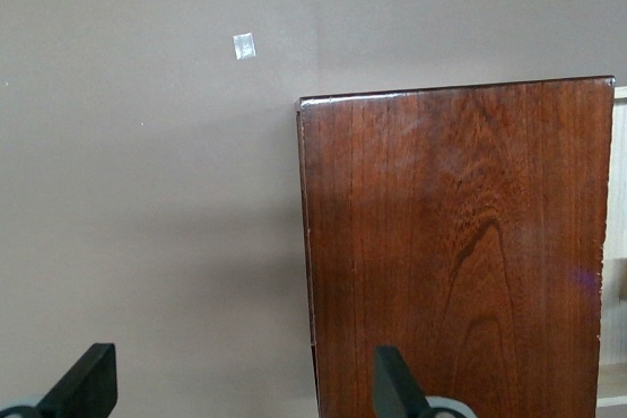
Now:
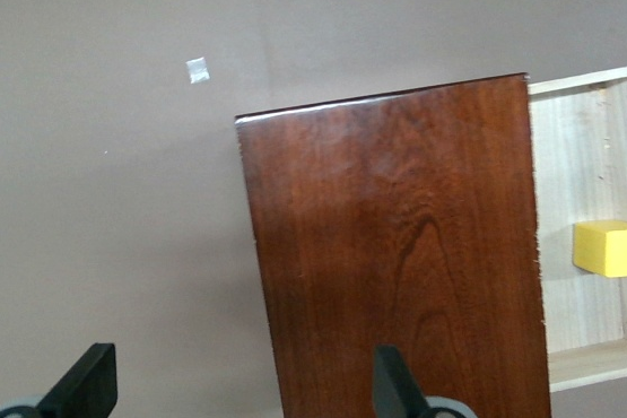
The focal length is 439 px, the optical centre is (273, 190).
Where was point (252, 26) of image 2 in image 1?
[306, 4]
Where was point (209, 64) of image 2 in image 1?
[257, 41]
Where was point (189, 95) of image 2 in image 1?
[233, 71]
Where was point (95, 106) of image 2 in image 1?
[135, 75]
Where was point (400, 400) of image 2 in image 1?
on the gripper
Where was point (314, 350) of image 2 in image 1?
[359, 347]
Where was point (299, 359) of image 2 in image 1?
[342, 355]
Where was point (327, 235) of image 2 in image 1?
[384, 230]
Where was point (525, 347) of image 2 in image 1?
[576, 361]
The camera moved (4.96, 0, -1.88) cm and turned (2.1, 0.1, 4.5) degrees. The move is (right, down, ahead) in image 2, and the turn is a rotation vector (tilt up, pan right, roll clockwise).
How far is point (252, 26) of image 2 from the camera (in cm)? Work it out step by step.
Same point in image 1: (306, 4)
Lens distortion: small
With the camera's turn undone = (306, 4) rotated by (-2.1, -0.1, -4.5) degrees = (291, 21)
Shift in x = 291 - 252 = 39 px
Pixels from centre = 291 - 273 = 18 px
Depth = (focal length * move right - pixels from centre * move ahead) / shift = (439 * 4.96 - 18 * (-1.88)) / 39 = (2177.44 - (-33.84)) / 39 = 2211.28 / 39 = 56.7 cm
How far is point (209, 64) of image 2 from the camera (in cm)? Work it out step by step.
Same point in image 1: (257, 41)
Lens distortion: small
With the camera's turn undone = (257, 41) rotated by (-2.1, -0.1, -4.5) degrees = (246, 60)
Shift in x = 246 - 209 = 37 px
Pixels from centre = 246 - 273 = -27 px
Depth = (focal length * move right - pixels from centre * move ahead) / shift = (439 * 4.96 - (-27) * (-1.88)) / 37 = (2177.44 - 50.76) / 37 = 2126.68 / 37 = 57.5 cm
